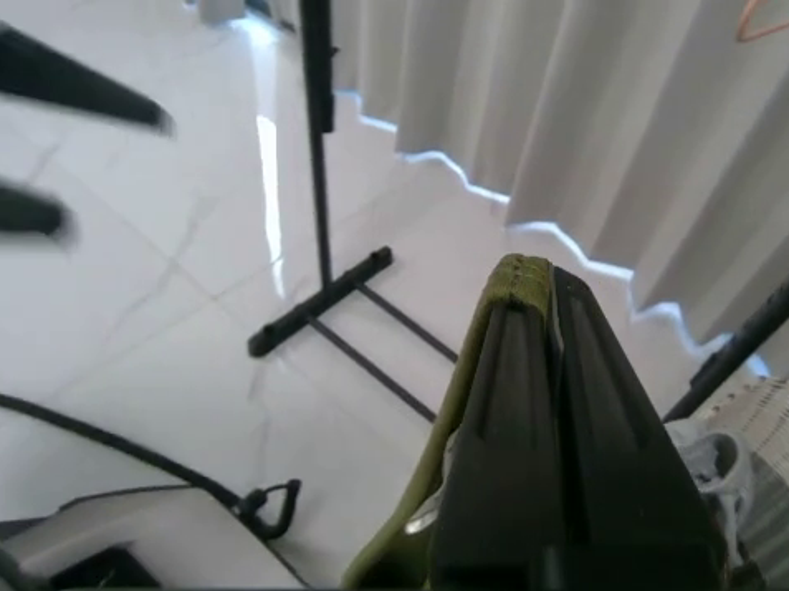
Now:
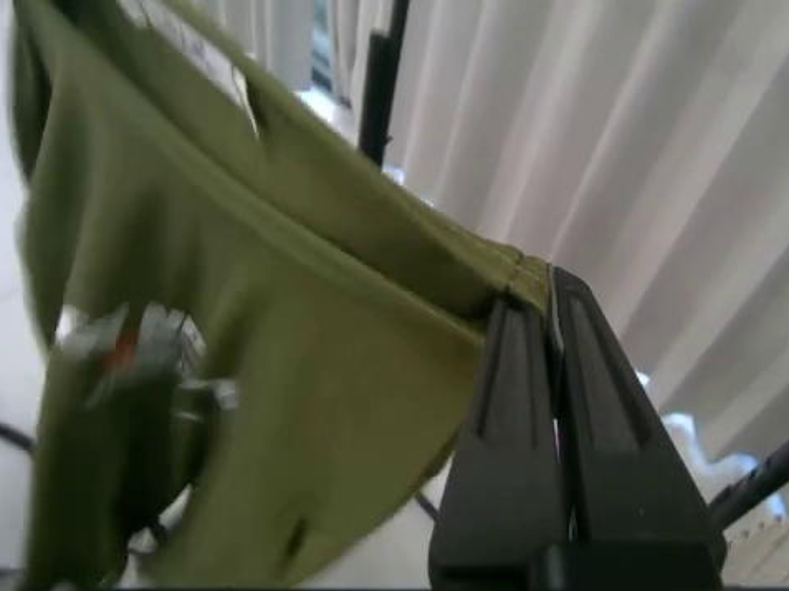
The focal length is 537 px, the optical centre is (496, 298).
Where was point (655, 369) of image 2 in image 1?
[638, 263]
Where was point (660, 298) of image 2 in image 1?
[636, 190]
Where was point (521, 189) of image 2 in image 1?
[484, 95]
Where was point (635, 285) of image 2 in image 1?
[610, 180]
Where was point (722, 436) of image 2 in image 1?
[709, 314]
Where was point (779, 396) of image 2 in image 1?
[760, 270]
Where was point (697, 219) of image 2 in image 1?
[665, 102]
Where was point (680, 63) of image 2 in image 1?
out of view
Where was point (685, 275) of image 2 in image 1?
[658, 163]
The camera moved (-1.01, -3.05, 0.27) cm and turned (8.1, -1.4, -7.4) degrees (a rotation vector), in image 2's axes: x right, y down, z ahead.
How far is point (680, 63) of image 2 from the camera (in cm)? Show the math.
In image 1: out of view, so can't triangulate
Depth by eye ≈ 106.0 cm
